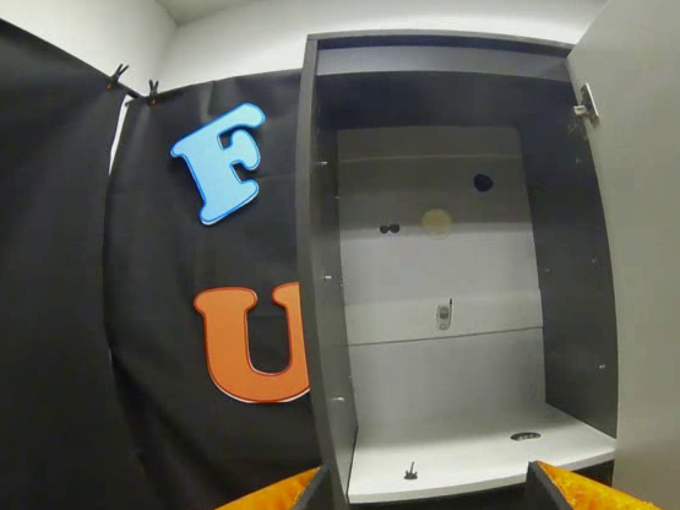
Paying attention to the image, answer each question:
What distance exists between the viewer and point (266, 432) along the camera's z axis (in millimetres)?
747

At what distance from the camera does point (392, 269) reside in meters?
0.589

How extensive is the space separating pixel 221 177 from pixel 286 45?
1.647ft

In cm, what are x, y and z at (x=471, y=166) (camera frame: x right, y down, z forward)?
(21.1, -17.3, 61.4)

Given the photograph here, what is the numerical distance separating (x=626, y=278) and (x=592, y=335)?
0.111 m

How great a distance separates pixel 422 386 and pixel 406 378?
0.094 ft

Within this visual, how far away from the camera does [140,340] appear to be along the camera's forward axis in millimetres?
810

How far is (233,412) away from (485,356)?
1.799 ft

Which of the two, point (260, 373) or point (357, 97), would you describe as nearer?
point (357, 97)

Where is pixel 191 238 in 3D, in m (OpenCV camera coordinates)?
(-0.342, -0.050, 0.855)

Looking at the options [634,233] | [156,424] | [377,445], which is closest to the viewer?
[634,233]

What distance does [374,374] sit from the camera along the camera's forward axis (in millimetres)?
559

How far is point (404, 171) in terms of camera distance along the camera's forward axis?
2.043ft

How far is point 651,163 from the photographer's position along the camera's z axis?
270mm

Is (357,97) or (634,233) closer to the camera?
(634,233)

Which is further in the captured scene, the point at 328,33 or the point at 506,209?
the point at 506,209

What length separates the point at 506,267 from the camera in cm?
57.1

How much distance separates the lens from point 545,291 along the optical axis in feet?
1.740

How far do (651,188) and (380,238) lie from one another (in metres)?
0.397

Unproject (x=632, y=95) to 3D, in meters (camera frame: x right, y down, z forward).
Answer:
(0.271, -0.196, 0.279)

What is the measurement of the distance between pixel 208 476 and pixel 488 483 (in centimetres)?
70.2

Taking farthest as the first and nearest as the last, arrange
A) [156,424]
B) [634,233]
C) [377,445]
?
[156,424], [377,445], [634,233]

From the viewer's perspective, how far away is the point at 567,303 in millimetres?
461
